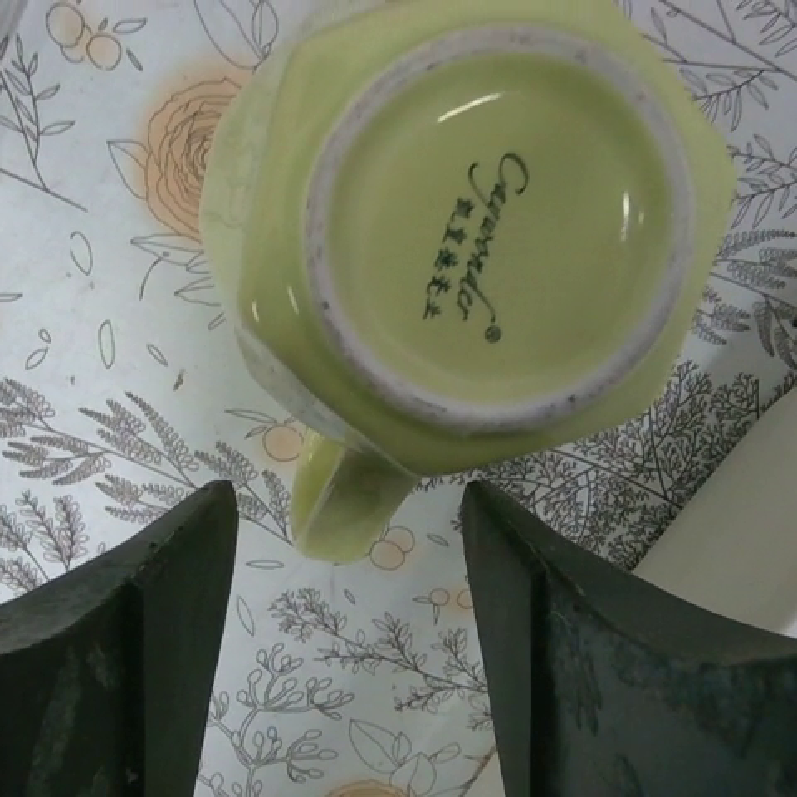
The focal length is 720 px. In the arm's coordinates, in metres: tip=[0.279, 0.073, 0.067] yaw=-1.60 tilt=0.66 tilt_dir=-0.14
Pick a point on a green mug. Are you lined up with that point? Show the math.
Green mug: at (498, 200)
Spot straight below the gripper: (348, 494)
Offset right in the image ~ 0.014 m
Offset up in the image ~ 0.056 m
Image right, in the arm's axes = (cos(yaw), sin(yaw)) = (cos(-1.60), sin(-1.60)) = (-0.029, -1.000)
Image up, in the arm's axes = (-sin(yaw), cos(yaw)) = (1.000, -0.029)
Move = offset right * image right + offset up * image up = 0.014 * (-0.029, -1.000) + 0.056 * (1.000, -0.029) = (0.056, -0.016) m
Goal = tip + move = (0.279, 0.073) + (0.056, -0.016) = (0.335, 0.057) m
Length of the move = sqrt(0.056**2 + (-0.016)**2) = 0.058 m
Lined up (within 0.02 m)? 0.058 >= 0.02, so no
